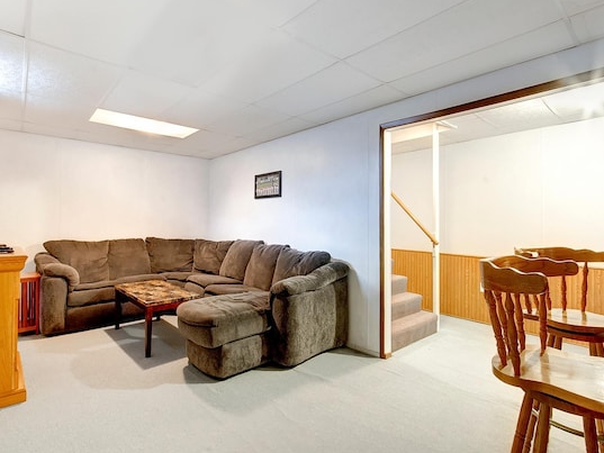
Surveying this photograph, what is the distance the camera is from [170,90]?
2.82m

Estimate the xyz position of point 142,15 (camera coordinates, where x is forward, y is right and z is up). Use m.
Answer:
(1.78, -0.88, 1.17)

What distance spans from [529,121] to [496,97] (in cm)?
165

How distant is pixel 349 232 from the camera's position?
11.6ft

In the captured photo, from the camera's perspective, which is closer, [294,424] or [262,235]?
[294,424]

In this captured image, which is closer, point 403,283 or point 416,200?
point 403,283

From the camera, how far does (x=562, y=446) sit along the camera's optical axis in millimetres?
1976

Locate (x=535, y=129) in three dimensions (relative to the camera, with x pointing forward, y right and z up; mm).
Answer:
(4038, 2773, 1150)

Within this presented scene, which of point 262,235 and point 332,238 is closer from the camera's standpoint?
point 332,238

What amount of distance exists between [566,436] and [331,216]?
8.25 feet

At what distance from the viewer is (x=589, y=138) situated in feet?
12.0

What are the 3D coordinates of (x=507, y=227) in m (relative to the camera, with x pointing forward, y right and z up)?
(4.27, 2.59, -0.01)

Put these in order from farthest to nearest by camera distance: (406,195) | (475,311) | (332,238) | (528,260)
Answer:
(406,195)
(475,311)
(332,238)
(528,260)

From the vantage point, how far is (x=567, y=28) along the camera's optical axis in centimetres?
197

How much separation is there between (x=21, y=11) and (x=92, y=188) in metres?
3.34

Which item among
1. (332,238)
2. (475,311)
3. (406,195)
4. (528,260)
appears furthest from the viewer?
(406,195)

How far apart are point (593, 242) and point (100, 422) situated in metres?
4.81

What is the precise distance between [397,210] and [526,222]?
1737 mm

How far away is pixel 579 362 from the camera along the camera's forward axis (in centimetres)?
148

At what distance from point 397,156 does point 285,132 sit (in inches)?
85.0

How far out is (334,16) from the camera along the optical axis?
182 centimetres

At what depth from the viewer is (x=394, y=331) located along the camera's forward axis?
3.45 meters

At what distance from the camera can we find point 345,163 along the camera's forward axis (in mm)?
3560
